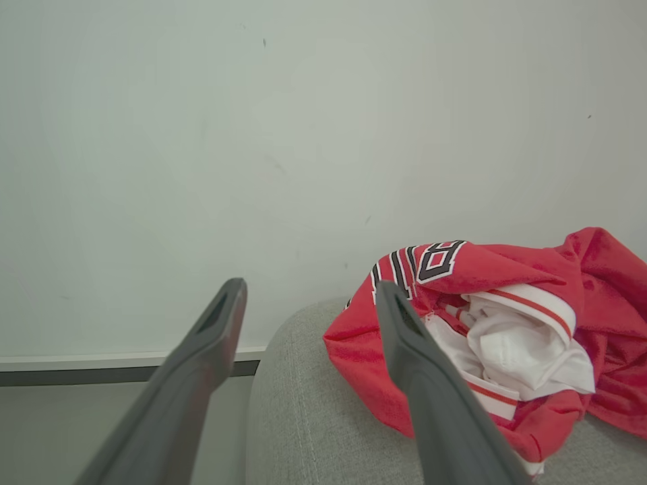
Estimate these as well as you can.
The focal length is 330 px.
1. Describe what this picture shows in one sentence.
A crumpled red and white garment with black and white lettering or markings lies on a grey fabric surface in front of a pale wall, with two dark gripper fingers reaching into view.
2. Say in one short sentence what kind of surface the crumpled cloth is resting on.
It is resting on a grey, fabric-covered surface that looks like a padded seat.
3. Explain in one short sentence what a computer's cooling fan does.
It moves air through the computer to carry heat away from its parts.
4. What is the depth value of point x=210, y=191? Tell me briefly.
Estimated at 19.9 in.
5. The pale wall seen at x=154, y=134 — depth? Tell me briefly.
Estimated at 18.2 in.
6. Order point x=548, y=455 and the seat seen at x=316, y=417 by distance to the camera: which is closest? Answer in a sentence.
Point x=548, y=455 is the nearer one.
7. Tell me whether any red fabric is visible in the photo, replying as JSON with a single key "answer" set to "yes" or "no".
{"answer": "yes"}
8. Of the two, point x=628, y=157 and point x=271, y=110, which one is farther back? Tell me briefly.
Point x=628, y=157, by depth.
